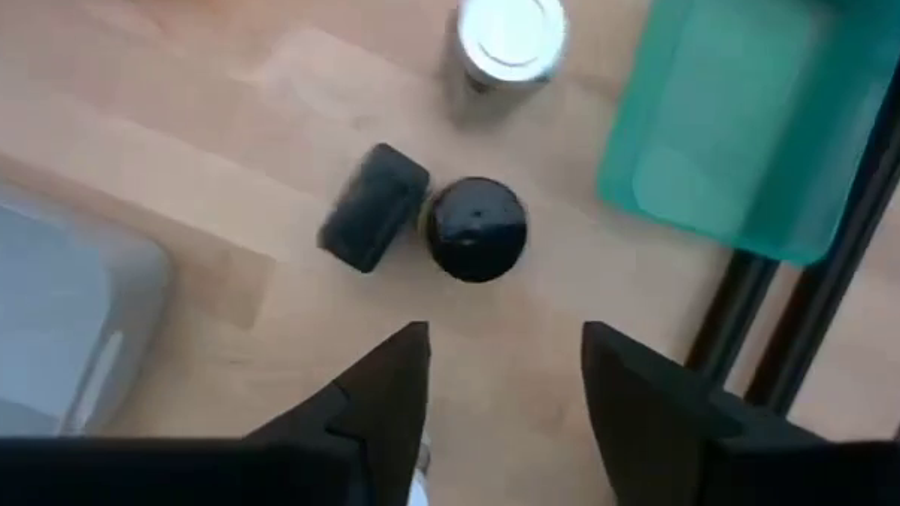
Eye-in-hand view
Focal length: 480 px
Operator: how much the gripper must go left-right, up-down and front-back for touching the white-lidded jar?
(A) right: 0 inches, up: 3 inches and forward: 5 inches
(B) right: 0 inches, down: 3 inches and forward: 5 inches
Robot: A
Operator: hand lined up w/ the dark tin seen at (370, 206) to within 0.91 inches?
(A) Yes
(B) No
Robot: B
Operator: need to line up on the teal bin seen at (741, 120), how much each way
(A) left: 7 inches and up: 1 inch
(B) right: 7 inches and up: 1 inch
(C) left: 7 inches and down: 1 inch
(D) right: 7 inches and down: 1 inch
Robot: B
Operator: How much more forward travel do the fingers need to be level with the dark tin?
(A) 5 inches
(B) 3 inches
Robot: A
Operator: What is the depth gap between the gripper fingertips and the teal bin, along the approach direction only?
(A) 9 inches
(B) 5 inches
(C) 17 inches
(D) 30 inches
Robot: A
